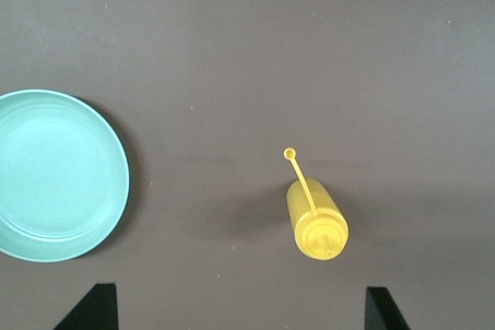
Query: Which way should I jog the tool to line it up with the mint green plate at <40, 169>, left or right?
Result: left
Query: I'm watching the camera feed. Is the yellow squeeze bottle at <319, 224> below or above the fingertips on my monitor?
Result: above
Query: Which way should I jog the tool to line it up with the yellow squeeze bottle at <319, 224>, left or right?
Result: right
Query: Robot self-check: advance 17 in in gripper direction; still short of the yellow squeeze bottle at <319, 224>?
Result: nope
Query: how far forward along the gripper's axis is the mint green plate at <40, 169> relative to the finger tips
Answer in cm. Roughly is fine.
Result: about 33 cm
